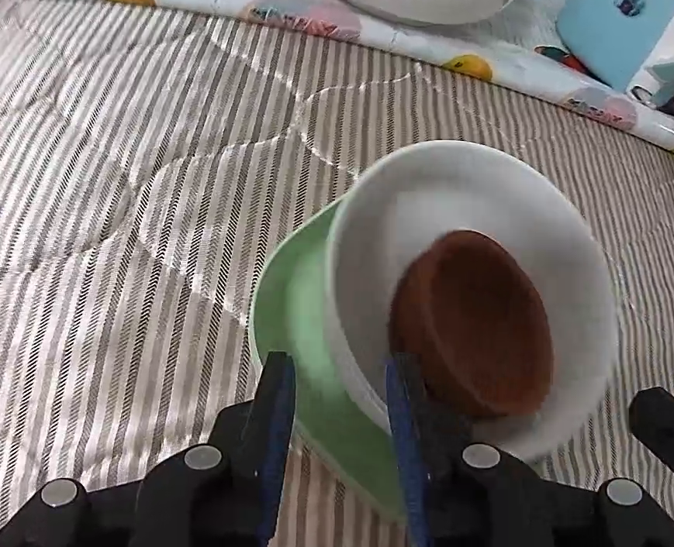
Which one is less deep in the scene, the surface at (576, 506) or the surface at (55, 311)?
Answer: The surface at (576, 506) is in front.
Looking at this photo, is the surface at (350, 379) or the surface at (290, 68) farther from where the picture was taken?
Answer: The surface at (290, 68), I'd say.
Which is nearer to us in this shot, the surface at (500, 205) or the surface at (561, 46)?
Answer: the surface at (500, 205)
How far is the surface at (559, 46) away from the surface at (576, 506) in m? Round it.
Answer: I'd say 0.44 m.
